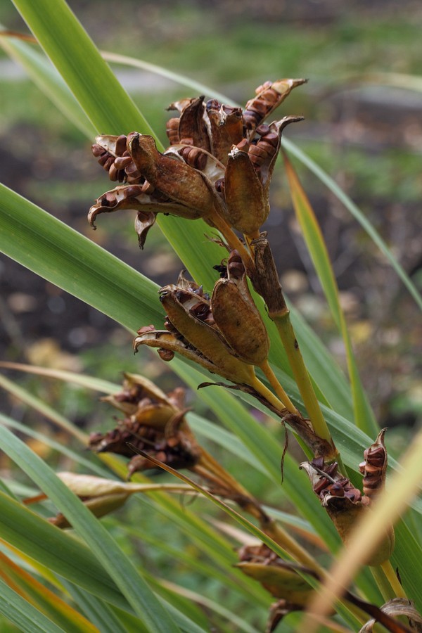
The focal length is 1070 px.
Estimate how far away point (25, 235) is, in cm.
48.2
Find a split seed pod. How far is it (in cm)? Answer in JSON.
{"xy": [239, 315], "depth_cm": 40.4}
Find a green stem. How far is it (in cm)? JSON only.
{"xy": [301, 375], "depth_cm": 42.5}
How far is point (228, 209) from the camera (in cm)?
40.2
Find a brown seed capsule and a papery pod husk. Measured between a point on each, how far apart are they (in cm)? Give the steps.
Brown seed capsule: at (203, 335), depth ≈ 41.0 cm
Papery pod husk: at (137, 203), depth ≈ 39.4 cm
Difference across the image ≈ 5.5 cm
Depth difference = 41.0 - 39.4 = 1.6 cm
Straight-line distance = sqrt(difference across the image^2 + depth difference^2) = sqrt(5.5^2 + 1.6^2) = 5.7 cm
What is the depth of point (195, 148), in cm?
40.4
